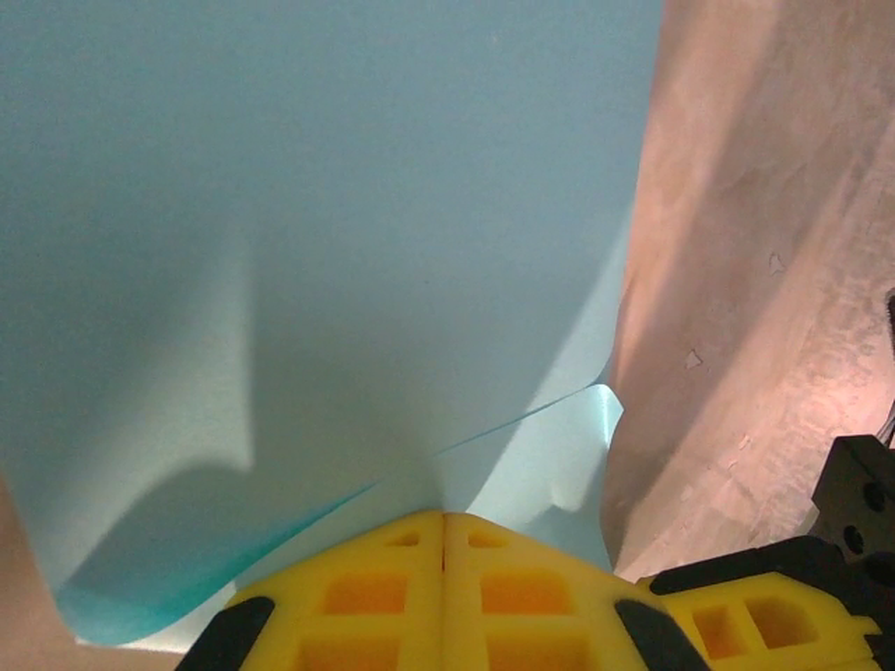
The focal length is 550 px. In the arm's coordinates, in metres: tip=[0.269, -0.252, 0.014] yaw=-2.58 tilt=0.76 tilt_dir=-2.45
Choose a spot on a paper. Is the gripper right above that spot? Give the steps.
Paper: pixel (323, 238)
Spot straight below the gripper: (436, 536)
Error right in the image ≈ -0.018 m
Error up in the image ≈ 0.054 m
Image right, in the arm's axes = (cos(yaw), sin(yaw)) = (cos(-2.58), sin(-2.58)) = (-0.846, -0.533)
Image up, in the arm's axes = (-sin(yaw), cos(yaw)) = (0.533, -0.846)
Move = error right × image right + error up × image up = -0.018 × (-0.846, -0.533) + 0.054 × (0.533, -0.846) = (0.044, -0.036) m
Goal = tip + move = (0.269, -0.252) + (0.044, -0.036) = (0.313, -0.288) m
Distance to move = √(0.044² + (-0.036)²) = 0.057 m
Lined up (within 0.02 m)? 0.057 ≥ 0.02, so no
